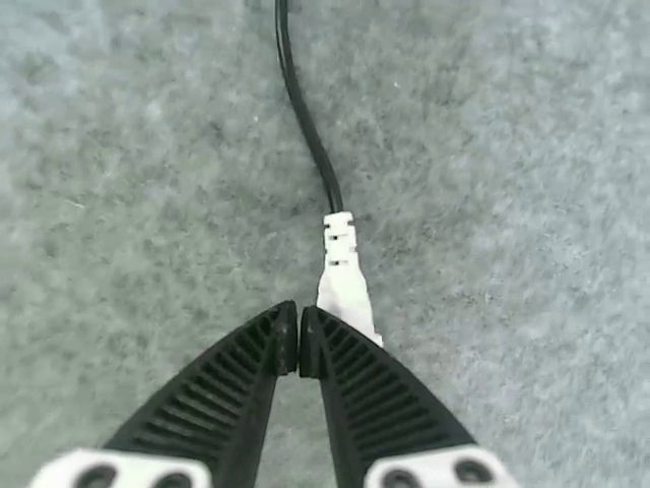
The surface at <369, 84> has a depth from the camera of 13.3 cm.
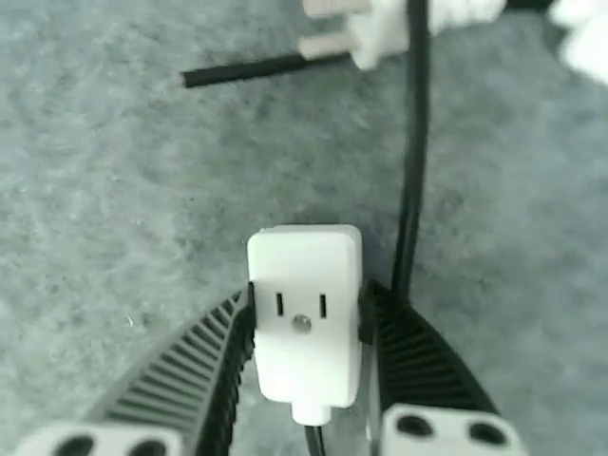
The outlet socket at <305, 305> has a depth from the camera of 11.1 cm.
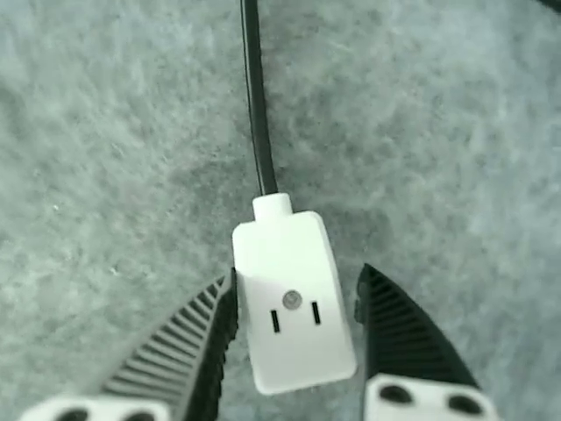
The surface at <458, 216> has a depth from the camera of 13.8 cm.
